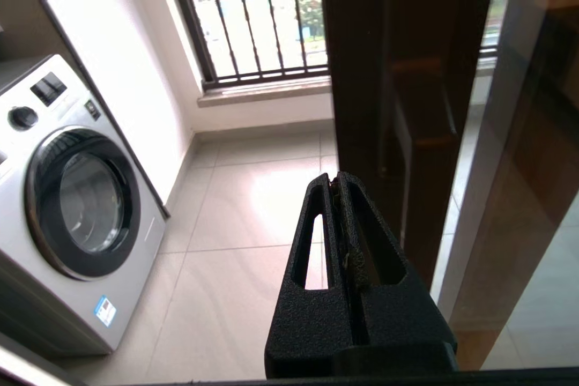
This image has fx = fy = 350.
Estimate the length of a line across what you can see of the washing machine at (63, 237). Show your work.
Physical size: about 97.7 cm
Edges: (63, 59), (63, 356)
Size in pixels = 356 - 59 = 297 px
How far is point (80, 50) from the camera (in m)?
1.192
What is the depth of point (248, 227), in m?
1.401
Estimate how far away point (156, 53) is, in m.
1.731
